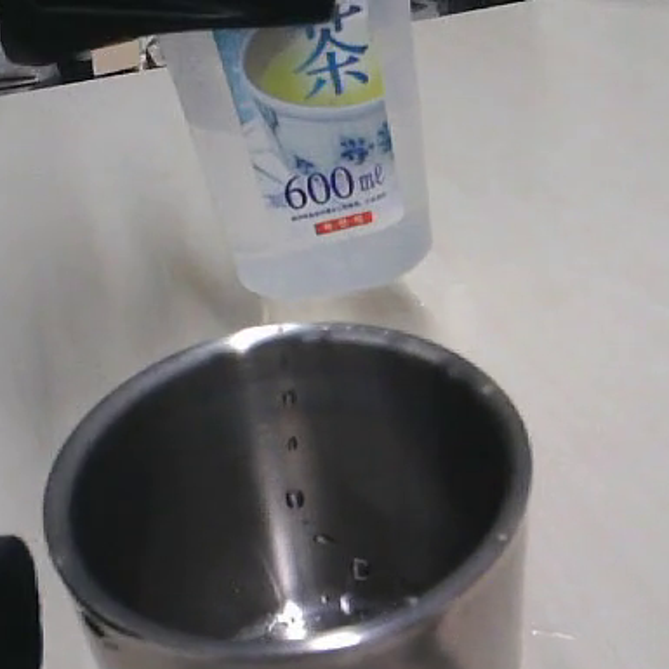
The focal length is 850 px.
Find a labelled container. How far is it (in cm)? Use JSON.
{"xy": [315, 157], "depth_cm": 22.7}
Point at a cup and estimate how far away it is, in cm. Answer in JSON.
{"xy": [291, 593], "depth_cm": 18.3}
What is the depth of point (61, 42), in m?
0.203
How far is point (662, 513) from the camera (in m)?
0.223
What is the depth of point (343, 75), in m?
0.216
